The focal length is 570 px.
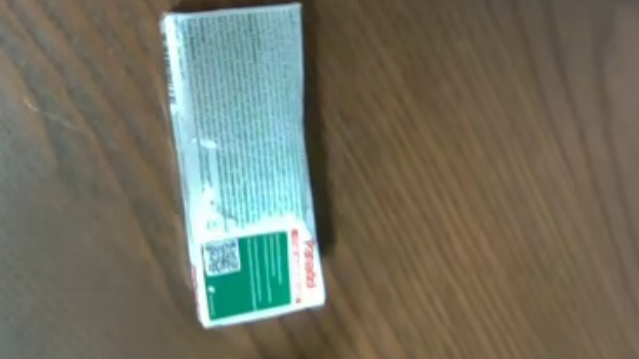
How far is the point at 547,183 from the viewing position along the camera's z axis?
12.27 inches

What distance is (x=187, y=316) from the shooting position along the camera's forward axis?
9.94 inches

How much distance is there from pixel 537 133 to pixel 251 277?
16.7 centimetres

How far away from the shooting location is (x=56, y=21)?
0.21 metres

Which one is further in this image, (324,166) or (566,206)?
(566,206)

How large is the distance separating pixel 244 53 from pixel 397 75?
0.09 m

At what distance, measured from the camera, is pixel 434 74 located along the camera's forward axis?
0.896 feet

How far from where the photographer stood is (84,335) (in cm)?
23.6

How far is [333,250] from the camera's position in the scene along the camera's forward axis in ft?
0.90

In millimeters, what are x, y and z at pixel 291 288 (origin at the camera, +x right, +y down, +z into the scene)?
(-12, 45, 235)

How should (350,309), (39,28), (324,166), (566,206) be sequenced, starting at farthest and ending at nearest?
(566,206) → (350,309) → (324,166) → (39,28)

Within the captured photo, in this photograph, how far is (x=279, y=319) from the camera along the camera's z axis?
10.64 inches

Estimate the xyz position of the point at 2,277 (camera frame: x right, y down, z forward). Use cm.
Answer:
(-13.1, 4.1, 21.8)

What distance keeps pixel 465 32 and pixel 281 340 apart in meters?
0.17

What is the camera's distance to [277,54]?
0.21 meters

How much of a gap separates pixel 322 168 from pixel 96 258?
10.8cm

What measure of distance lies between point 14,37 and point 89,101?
0.04 m

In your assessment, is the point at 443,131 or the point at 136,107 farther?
the point at 443,131

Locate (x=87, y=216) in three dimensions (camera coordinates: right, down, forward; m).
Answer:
(-0.097, 0.016, 0.227)

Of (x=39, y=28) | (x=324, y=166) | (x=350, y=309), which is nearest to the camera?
(x=39, y=28)

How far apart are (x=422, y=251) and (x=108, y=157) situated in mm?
160

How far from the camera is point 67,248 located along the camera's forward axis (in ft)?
0.74
